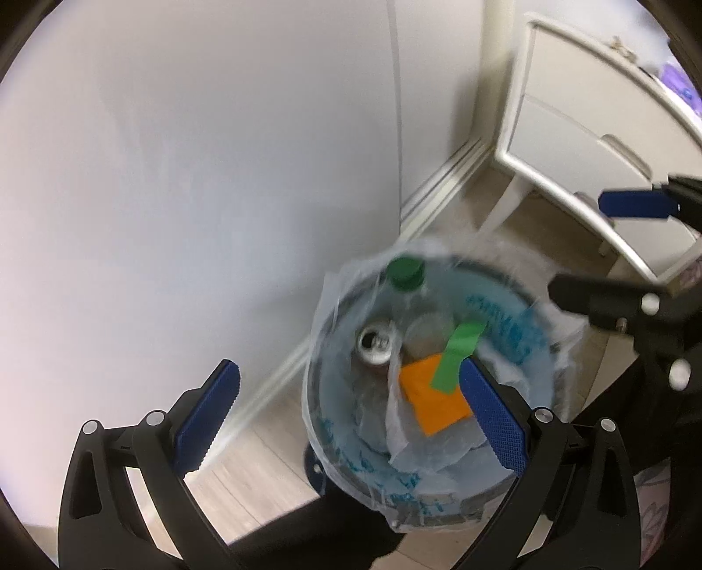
Estimate the distance from the camera to pixel (x=353, y=432).
1. 334 millimetres
2. 213 millimetres
Answer:
2
What depth would a depth sensor at the camera report for pixel (x=294, y=122)?
1. 586 millimetres
2. 399 millimetres
3. 185 millimetres
4. 272 millimetres
Answer:
3
From the camera's point of view, is pixel (x=197, y=186) or pixel (x=506, y=158) farther away?
1. pixel (x=197, y=186)
2. pixel (x=506, y=158)
Answer:
2
How far does the camera sit from pixel (x=468, y=379)?
1. 101 millimetres
2. 465 millimetres
3. 216 millimetres
Answer:
1
